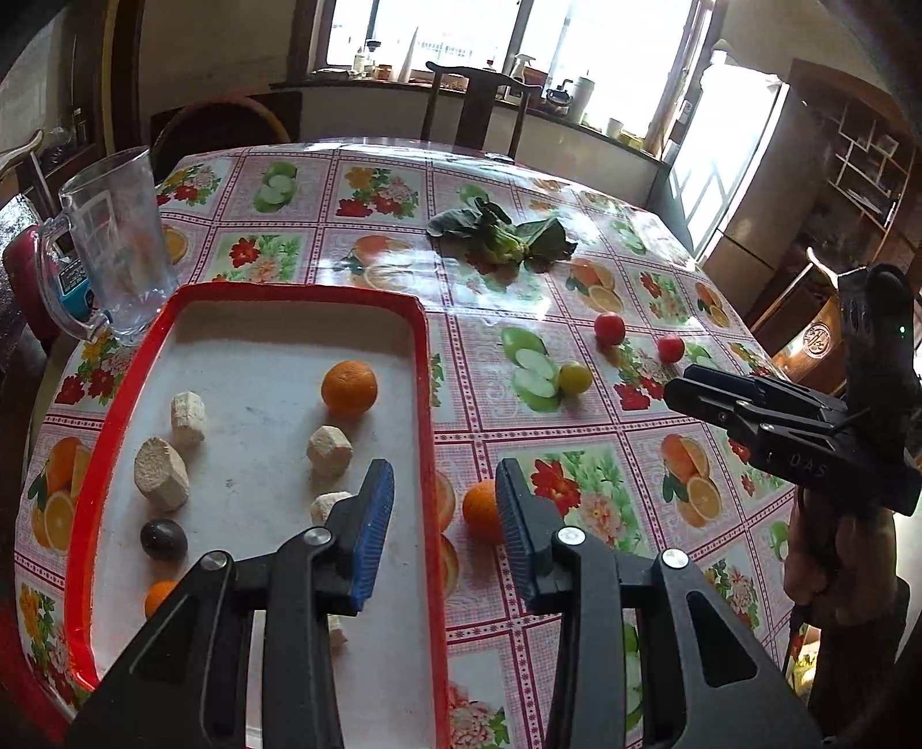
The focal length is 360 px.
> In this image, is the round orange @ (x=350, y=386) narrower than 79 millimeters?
Yes.
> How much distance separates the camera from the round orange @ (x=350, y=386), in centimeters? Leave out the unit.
20.4
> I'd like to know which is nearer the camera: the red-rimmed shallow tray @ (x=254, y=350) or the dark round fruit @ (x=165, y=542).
dark round fruit
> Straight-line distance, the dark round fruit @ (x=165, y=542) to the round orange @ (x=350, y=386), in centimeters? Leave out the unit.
14.2
